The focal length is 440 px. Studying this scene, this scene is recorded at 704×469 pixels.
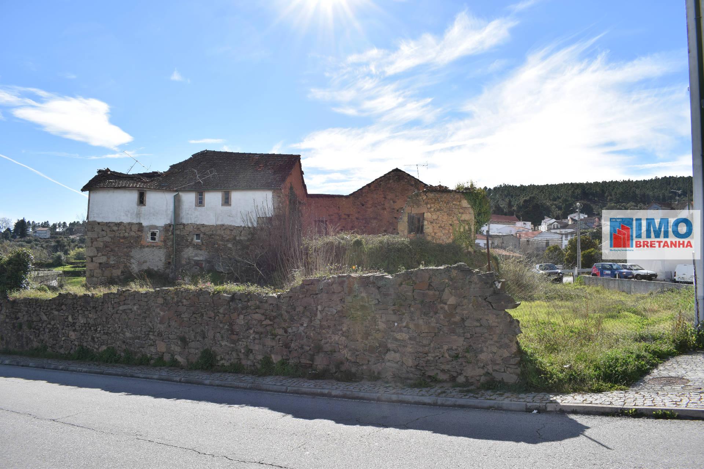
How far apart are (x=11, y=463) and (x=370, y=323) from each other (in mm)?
6055

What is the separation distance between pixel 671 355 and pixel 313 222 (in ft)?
57.6

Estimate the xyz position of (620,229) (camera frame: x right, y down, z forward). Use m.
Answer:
(22.78, -0.42, 37.78)

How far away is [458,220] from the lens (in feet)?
67.2

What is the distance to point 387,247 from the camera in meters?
18.0

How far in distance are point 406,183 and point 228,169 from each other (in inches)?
435

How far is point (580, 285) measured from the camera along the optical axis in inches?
1114

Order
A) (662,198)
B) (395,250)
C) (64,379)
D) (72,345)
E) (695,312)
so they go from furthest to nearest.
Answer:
(662,198), (395,250), (72,345), (64,379), (695,312)

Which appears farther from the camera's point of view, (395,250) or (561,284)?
(561,284)

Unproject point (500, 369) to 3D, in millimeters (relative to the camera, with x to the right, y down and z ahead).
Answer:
(2713, 2472, 8117)

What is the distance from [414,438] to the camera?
6195 mm

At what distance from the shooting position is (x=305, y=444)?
6.08 metres

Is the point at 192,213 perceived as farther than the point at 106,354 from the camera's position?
Yes

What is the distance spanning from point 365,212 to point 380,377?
17932 millimetres

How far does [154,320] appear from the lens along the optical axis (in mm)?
12664

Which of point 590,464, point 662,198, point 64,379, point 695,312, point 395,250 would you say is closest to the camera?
point 590,464

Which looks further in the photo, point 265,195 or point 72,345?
point 265,195

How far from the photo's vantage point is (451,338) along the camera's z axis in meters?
8.45

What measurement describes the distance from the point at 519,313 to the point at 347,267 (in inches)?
232

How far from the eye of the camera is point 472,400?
7625 mm

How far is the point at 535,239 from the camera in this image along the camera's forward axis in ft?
225

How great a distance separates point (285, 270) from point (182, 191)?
43.3 ft

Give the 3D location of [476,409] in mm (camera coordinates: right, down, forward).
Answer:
(2097, 2944, 7496)
